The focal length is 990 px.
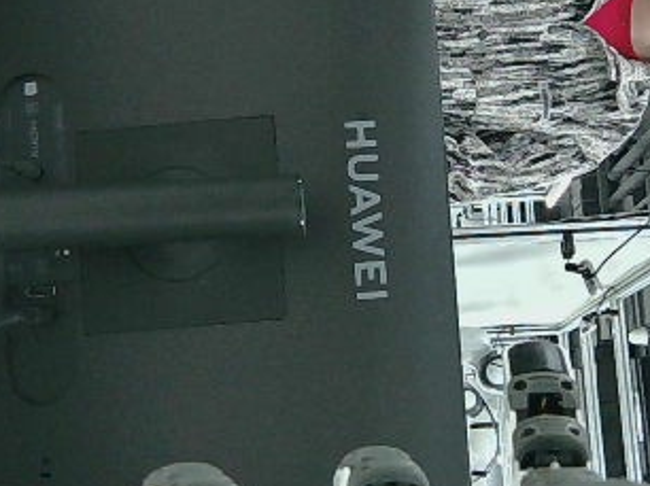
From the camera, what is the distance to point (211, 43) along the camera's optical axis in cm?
60.2

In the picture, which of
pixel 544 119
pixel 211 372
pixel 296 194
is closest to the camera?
pixel 296 194

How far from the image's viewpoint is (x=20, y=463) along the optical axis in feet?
1.986

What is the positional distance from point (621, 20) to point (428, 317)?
0.929 metres

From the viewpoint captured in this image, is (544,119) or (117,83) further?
(544,119)

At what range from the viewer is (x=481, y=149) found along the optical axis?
1.426 meters

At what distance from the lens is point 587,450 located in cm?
20.6

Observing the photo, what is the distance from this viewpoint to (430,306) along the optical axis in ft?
1.874

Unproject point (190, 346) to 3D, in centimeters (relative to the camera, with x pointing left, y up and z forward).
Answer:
(7.7, -6.0, 58.9)

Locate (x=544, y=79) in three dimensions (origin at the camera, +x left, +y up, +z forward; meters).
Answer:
(-0.314, 0.235, 1.388)

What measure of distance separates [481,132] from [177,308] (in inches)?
35.41

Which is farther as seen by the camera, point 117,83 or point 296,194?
point 117,83

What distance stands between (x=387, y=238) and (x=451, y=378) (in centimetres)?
9.0

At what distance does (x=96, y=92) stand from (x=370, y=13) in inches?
6.69

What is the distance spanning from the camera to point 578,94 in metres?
1.400

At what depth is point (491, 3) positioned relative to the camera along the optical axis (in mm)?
1363

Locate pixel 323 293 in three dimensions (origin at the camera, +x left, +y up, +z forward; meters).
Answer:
(0.000, -0.030, 0.578)

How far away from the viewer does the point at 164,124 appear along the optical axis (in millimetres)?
601

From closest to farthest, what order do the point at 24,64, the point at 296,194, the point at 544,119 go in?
the point at 296,194 < the point at 24,64 < the point at 544,119

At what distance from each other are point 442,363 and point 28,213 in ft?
0.774

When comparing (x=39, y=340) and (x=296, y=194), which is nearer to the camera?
(x=296, y=194)

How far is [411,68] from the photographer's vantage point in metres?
0.585

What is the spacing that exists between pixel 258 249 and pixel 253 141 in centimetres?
6.4
